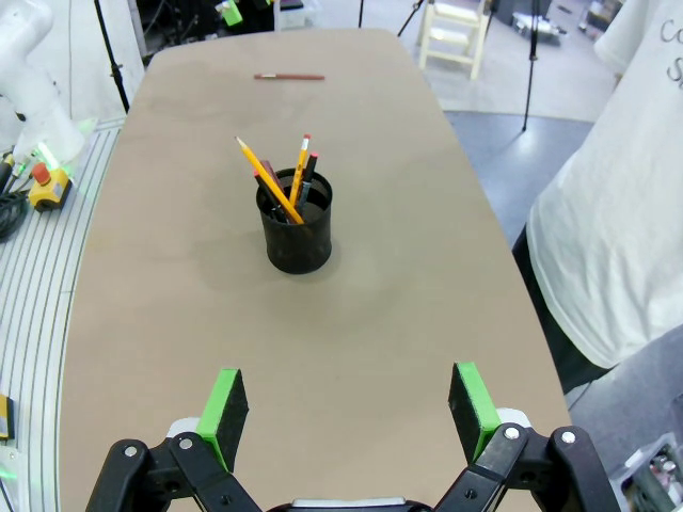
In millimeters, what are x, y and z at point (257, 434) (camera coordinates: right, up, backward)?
(-85, -170, -369)

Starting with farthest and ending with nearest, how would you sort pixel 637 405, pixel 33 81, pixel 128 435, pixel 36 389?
pixel 637 405 > pixel 33 81 > pixel 36 389 > pixel 128 435

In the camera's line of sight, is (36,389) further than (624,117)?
Yes

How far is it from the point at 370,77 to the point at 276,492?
0.73m

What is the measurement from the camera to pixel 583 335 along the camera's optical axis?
53.5 centimetres

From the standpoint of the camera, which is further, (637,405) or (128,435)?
(637,405)

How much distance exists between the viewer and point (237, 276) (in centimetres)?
46.6

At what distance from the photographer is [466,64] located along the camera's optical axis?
2552 millimetres

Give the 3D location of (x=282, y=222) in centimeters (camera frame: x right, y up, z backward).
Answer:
(-6.6, 5.4, -43.6)

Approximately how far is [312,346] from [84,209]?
1.966ft

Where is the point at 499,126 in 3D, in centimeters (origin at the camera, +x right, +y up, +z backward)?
(99.6, 89.6, -217.3)

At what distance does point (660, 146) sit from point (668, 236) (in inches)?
4.36

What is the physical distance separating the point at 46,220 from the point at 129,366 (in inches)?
20.39

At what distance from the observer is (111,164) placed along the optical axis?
1.868 ft

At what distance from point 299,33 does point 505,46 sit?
2.92m

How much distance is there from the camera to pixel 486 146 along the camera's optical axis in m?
2.07

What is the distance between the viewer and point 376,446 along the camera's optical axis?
36.8 cm

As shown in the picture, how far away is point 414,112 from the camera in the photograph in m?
0.66

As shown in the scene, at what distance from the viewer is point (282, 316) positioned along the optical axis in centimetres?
44.1

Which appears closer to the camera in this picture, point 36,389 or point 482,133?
point 36,389

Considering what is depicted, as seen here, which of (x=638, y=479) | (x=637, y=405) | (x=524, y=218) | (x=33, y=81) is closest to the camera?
(x=33, y=81)

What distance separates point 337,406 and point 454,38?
2934 millimetres

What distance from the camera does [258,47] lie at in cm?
78.1
